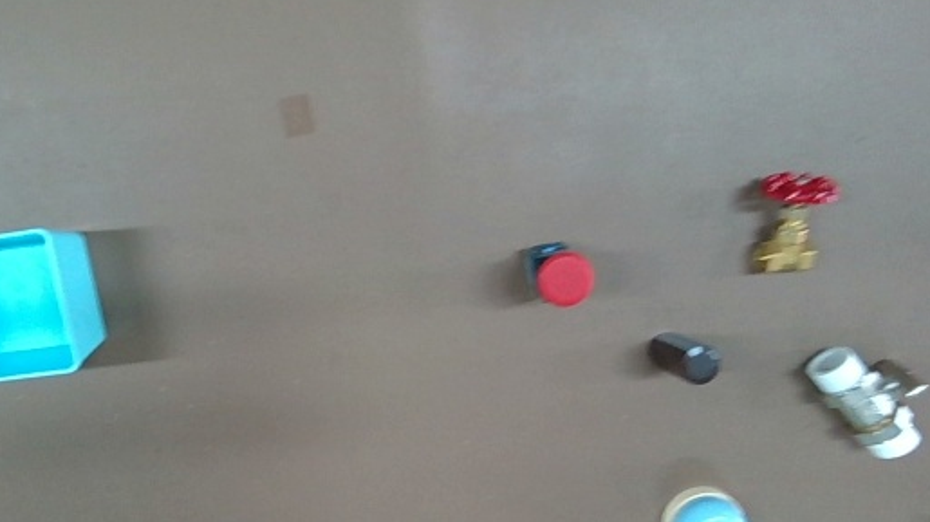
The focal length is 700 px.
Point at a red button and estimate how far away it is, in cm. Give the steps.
Location: (566, 277)
Edge pixels: (537, 279), (593, 279)
Size in pixels = 593 - 537 = 56 px
Real size ≈ 3.8 cm
Depth = focal length · real size / size in pixels = 700 · 3.8 / 56 = 47.5 cm
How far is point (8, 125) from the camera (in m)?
0.552
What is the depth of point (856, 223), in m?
0.544
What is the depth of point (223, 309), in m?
0.580
